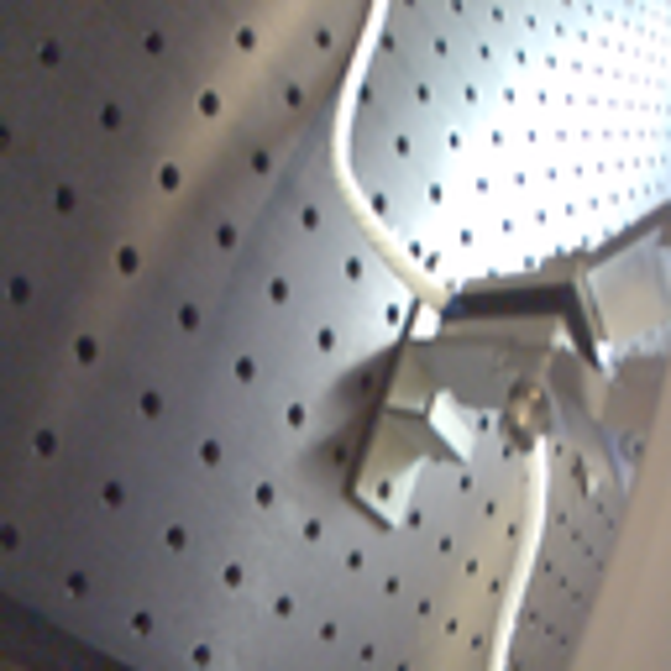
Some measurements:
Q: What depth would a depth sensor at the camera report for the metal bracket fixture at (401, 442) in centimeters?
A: Maybe 22.7 centimetres.
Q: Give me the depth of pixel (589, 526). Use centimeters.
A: Roughly 34.3 centimetres from the viewpoint.
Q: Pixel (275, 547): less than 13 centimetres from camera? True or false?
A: false
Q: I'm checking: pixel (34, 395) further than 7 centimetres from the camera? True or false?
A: true
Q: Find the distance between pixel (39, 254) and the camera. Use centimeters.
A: About 14.4 centimetres from the camera.
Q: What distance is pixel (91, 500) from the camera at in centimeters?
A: 15.5 centimetres from the camera.
